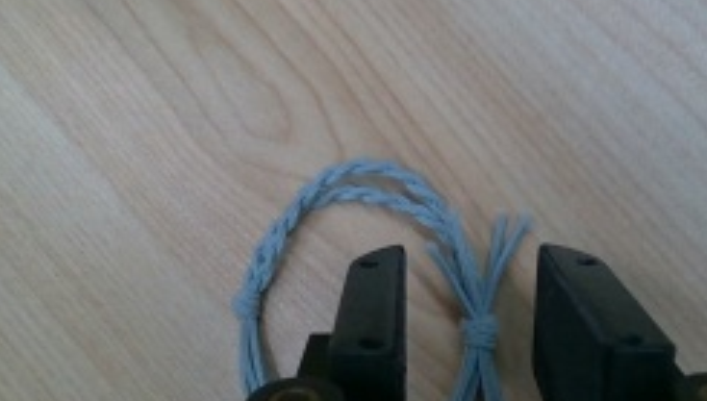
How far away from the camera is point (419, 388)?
118 millimetres

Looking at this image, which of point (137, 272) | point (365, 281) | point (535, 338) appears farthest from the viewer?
point (137, 272)

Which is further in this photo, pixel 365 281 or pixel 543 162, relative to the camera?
pixel 543 162

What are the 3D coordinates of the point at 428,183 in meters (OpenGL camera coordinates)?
(0.015, 0.003, -0.121)

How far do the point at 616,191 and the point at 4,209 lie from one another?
0.126 meters

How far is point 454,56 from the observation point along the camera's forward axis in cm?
12.3

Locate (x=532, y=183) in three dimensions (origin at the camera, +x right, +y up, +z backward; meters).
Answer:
(0.034, 0.003, -0.117)

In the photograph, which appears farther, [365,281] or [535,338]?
[535,338]

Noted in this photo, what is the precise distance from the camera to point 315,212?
12.6 cm

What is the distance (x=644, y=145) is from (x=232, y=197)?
3.18 inches

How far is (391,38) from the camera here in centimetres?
12.6

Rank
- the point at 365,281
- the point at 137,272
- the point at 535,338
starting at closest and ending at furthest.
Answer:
the point at 365,281 → the point at 535,338 → the point at 137,272

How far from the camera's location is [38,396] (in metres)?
0.136

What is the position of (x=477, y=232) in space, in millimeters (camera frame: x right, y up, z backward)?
(24, -6, -119)

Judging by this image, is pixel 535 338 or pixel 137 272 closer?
pixel 535 338

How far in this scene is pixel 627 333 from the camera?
0.069 meters

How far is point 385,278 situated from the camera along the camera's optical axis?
0.088 m

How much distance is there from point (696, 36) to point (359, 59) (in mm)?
64

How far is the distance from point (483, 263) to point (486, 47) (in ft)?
0.136

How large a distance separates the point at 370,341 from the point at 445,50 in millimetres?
69

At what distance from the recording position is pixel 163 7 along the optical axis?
13.8 cm

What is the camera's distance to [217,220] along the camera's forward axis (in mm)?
131

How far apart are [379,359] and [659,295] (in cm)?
6.6
